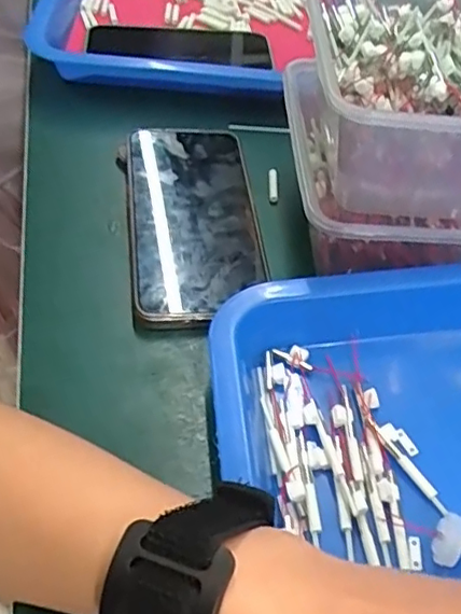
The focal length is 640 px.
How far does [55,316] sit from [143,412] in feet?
0.25

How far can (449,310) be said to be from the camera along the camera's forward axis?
33.9 cm

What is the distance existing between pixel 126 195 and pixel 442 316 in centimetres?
20.5

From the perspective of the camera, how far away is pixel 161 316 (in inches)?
13.53

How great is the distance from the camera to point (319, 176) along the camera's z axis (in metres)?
0.36

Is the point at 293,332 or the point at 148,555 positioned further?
the point at 293,332

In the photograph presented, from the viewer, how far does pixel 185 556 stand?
182mm

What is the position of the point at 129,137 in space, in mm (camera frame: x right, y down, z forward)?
(-67, -113, 437)

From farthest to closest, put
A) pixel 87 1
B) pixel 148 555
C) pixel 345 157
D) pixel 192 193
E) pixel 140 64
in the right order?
pixel 87 1 → pixel 140 64 → pixel 192 193 → pixel 345 157 → pixel 148 555

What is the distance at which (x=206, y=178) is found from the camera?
0.42 meters

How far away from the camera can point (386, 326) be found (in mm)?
339

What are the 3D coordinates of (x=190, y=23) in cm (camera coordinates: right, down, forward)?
(-3.5, -25.3, 58.4)

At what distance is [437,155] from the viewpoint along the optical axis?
13.40 inches

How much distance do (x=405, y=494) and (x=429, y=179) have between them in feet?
0.55

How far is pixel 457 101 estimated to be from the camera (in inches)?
12.33

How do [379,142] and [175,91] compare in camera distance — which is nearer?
[379,142]

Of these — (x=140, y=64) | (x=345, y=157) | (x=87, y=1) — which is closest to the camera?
(x=345, y=157)

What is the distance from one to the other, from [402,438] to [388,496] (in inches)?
1.27

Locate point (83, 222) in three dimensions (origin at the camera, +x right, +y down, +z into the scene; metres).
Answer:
(-0.089, -0.051, 0.396)

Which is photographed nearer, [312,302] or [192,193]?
[312,302]

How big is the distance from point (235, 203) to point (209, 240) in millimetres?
40

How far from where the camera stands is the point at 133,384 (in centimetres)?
32.5

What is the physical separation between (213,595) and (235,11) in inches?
21.65
